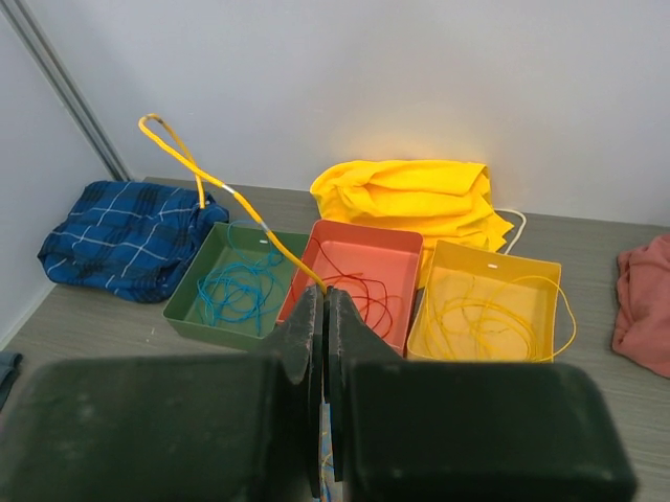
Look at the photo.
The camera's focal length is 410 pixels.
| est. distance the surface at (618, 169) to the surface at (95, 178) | 1.012 meters |
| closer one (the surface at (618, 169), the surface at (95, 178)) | the surface at (618, 169) |
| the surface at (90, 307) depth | 0.719 meters |
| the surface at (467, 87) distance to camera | 0.605 meters |
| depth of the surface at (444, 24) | 0.549 meters |
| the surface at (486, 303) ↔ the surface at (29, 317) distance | 0.784 meters |
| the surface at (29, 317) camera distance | 0.721 meters |
